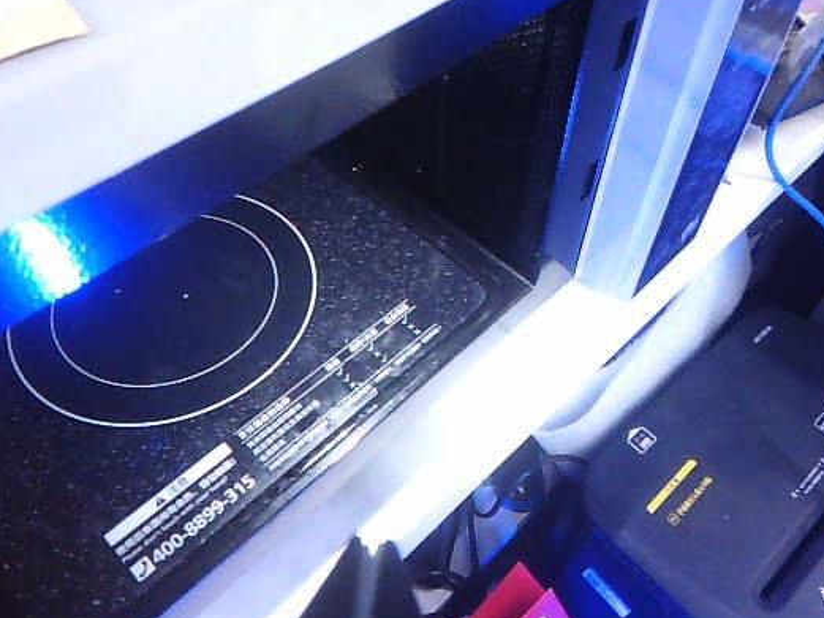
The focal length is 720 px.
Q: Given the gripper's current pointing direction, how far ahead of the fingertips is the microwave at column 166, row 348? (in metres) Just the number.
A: 0.234
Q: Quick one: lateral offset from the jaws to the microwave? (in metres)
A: left by 0.134
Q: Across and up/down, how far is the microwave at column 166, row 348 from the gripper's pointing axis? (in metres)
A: left by 0.134, down by 0.137
